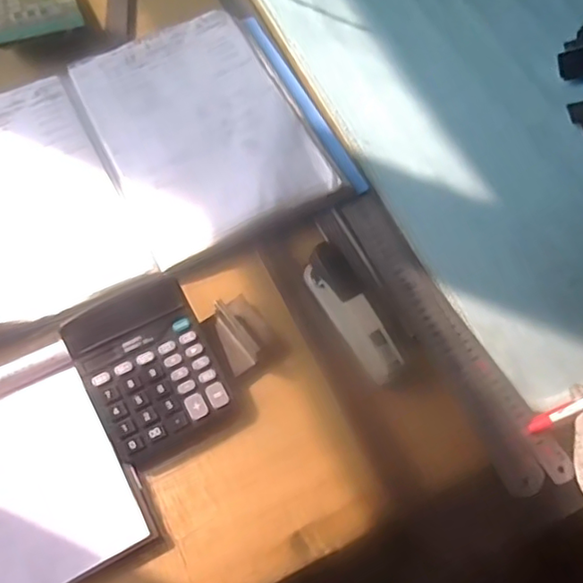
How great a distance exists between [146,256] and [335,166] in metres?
0.23

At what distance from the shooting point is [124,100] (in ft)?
2.43

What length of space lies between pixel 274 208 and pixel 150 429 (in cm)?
26.4

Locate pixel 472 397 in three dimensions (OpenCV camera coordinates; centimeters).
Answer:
(17.2, 10.1, 55.9)

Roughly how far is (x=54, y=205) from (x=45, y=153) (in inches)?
2.90

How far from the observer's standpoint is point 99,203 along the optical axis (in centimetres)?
67.7

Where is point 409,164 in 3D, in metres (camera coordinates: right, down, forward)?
(0.145, -0.154, 0.732)

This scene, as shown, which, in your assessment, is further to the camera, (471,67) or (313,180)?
(471,67)

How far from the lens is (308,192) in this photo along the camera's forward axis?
66.4cm

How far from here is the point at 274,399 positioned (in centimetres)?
58.9

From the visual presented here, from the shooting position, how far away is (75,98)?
2.454 ft

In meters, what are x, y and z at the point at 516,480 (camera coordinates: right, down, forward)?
(0.209, 0.176, 0.543)

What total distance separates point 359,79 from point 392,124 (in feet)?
0.30

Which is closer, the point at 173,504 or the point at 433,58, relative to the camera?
the point at 173,504

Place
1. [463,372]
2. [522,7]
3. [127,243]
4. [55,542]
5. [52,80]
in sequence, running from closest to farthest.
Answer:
[55,542], [463,372], [127,243], [52,80], [522,7]

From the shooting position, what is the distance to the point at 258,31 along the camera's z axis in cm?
79.5

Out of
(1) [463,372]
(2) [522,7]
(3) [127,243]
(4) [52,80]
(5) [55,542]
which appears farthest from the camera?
(2) [522,7]

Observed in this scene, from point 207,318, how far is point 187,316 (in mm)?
39

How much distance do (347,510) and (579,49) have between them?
676 mm

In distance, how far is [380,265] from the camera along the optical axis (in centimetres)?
64.2

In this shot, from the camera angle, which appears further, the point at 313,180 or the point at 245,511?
the point at 313,180

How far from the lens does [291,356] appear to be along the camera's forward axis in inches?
23.75

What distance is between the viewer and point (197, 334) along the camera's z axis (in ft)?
1.92
